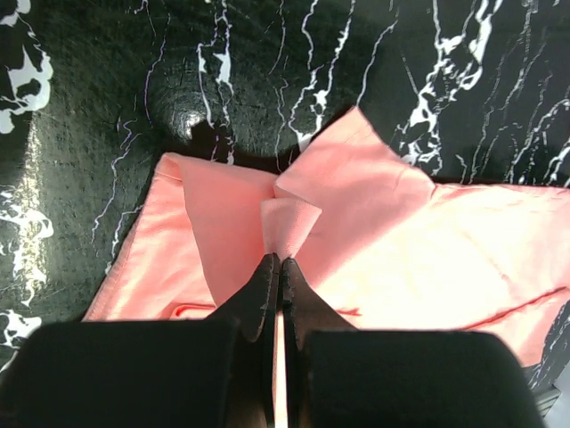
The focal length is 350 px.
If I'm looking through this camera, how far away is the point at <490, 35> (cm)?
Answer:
25.8 centimeters
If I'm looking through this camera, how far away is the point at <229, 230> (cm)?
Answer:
18.9 centimeters
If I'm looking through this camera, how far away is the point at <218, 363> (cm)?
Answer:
3.4 centimeters
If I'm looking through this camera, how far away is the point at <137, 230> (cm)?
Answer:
20.6 centimeters
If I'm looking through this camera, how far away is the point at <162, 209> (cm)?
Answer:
20.7 centimeters
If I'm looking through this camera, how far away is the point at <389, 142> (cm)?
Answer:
26.0 centimeters
